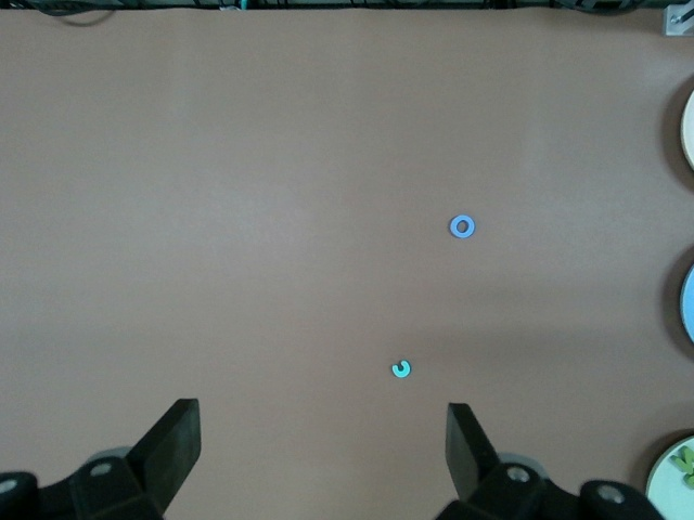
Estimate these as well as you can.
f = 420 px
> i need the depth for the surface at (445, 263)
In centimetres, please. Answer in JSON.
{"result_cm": 60.4}
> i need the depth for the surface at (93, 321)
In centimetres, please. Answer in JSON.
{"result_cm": 62.0}
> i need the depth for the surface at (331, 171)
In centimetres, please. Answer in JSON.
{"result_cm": 60.1}
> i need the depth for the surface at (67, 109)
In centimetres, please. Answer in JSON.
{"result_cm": 60.4}
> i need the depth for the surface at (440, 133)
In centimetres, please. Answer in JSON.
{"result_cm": 59.4}
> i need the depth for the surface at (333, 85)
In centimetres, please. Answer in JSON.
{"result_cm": 59.4}
